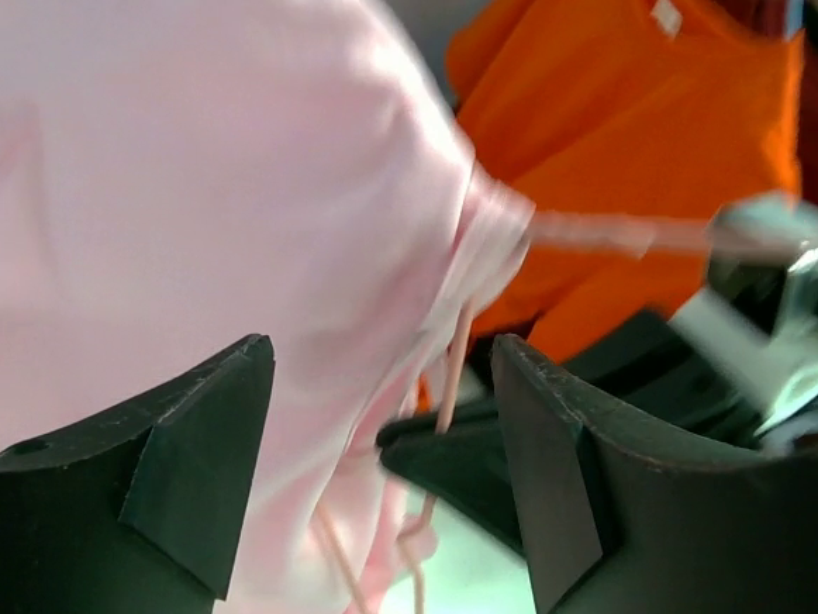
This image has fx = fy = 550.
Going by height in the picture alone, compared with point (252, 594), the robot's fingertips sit higher.
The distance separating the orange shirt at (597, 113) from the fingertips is 15.6 in.
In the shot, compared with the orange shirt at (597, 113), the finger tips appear lower.
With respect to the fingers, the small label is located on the right.
